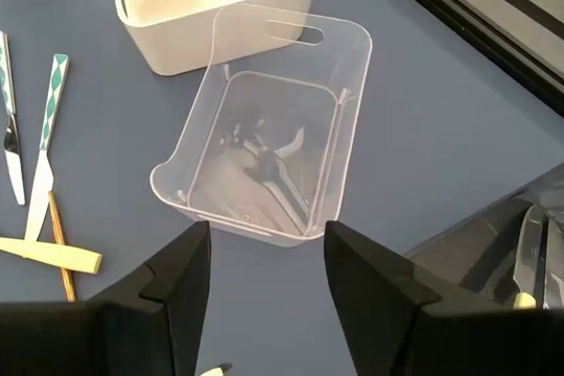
Suppose a half-photo thumbnail must include the yellow knife handle at 63,256. Which half, right or left, should it show?
Left
Suppose the image is mirrored top-to-bottom; is the green-and-white patterned handle at 61,59 then positioned lower in it than the yellow knife handle at 63,256?
Yes
For 'the gripper does not have the yellow knife handle at 63,256 on its ___ side' to be inaccurate in the camera view, which word goes in the blank, left or right?
Left
